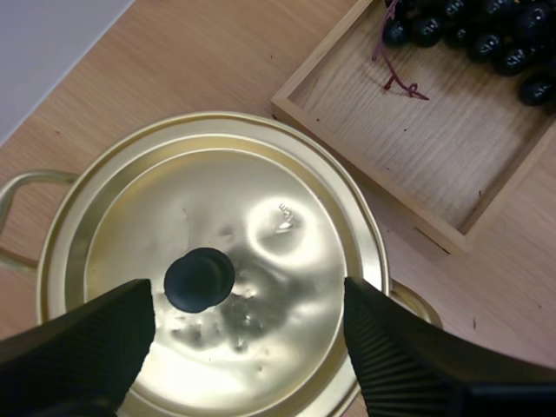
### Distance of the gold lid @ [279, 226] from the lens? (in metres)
approximately 0.168 m

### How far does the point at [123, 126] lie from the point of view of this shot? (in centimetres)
approximately 25.4 cm

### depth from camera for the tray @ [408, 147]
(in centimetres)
approximately 23.4 cm

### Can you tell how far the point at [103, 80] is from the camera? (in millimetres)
approximately 259 mm

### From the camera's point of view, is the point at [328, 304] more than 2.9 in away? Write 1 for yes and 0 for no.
1

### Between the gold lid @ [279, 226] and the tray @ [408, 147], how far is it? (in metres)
approximately 0.122 m

